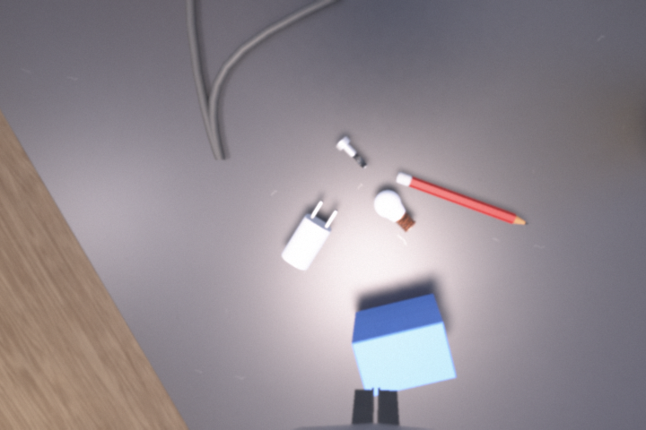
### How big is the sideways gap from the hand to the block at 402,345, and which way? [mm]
16 right

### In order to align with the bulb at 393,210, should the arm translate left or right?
right

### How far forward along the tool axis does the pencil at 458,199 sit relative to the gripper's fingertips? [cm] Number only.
24.5

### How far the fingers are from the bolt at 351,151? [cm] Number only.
24.9

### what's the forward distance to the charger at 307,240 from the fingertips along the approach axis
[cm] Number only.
22.8

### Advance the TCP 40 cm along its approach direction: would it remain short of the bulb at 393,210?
nope

